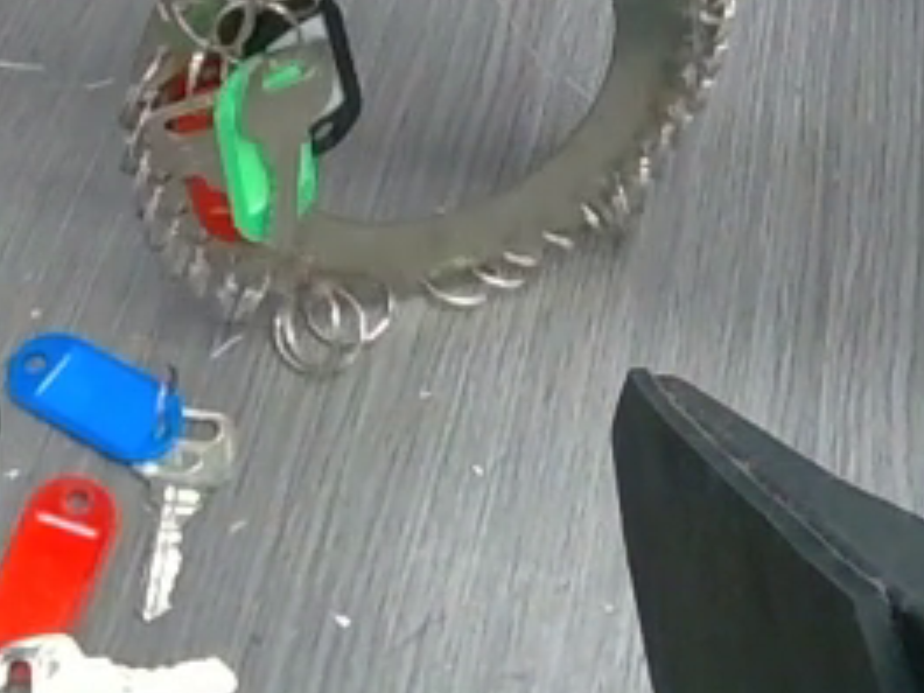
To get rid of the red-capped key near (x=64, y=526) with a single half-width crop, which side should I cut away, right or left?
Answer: left
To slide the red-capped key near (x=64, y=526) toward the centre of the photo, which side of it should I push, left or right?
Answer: left
